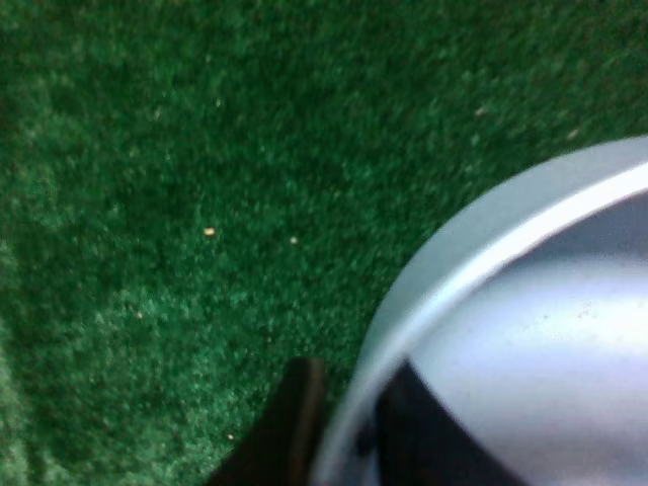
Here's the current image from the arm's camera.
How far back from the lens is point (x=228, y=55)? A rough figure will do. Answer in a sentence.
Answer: Seen from the camera, point (x=228, y=55) lies at a depth of 130 mm.
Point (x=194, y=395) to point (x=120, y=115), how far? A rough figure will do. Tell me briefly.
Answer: Between point (x=194, y=395) and point (x=120, y=115), the distance is 65 mm.
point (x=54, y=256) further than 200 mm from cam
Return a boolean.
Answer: false
